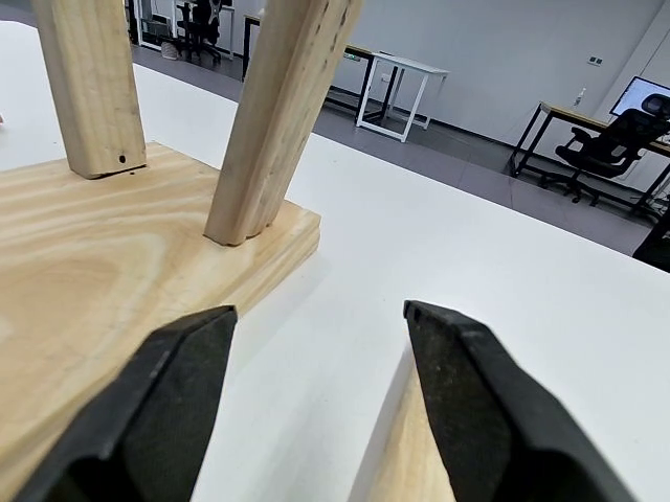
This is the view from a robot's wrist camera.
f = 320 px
The straight-line distance between the surface at (226, 294) and the surface at (261, 215) is 42 millimeters.
From the camera's viewpoint, the farther of the surface at (226, 294) and the surface at (281, 217) is the surface at (281, 217).
The straight-line distance between the surface at (182, 306) and the surface at (16, 403) is 51 millimeters.
Along the camera's viewing axis, the surface at (68, 217) is 145 millimeters out.
From the viewpoint of this photo, the surface at (16, 403) is 78 millimeters away.
Taking depth into account, the surface at (321, 252) and the surface at (281, 217) are 44 millimeters apart.
